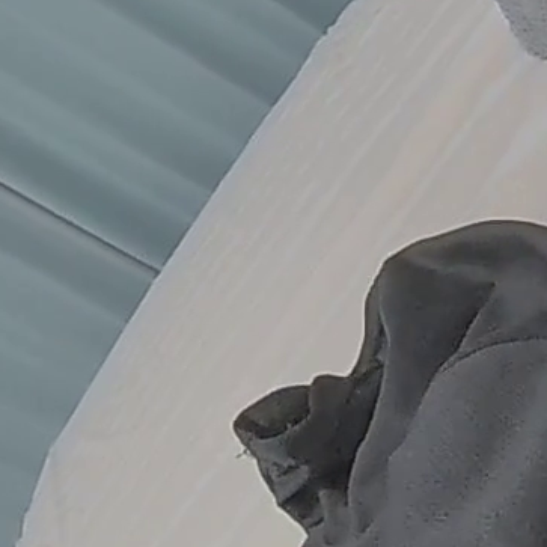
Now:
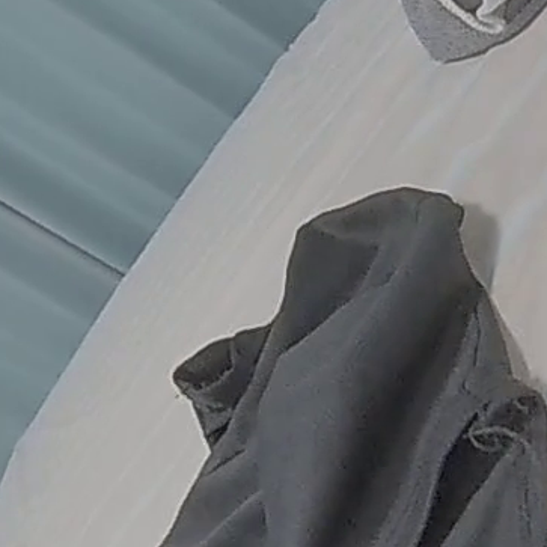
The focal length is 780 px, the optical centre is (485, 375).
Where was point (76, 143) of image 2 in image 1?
[103, 134]
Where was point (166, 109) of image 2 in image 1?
[194, 95]
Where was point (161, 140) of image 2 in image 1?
[189, 128]
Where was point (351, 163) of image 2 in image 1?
[431, 173]
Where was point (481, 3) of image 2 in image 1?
out of view
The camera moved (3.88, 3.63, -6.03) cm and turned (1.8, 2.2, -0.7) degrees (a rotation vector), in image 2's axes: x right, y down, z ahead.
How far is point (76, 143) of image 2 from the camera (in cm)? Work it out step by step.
In image 1: (103, 134)
Lens distortion: too large to triangulate
Depth by eye ≈ 142.4 cm
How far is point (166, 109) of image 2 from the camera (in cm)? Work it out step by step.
In image 1: (194, 95)
Lens distortion: too large to triangulate
Depth by eye ≈ 143.3 cm
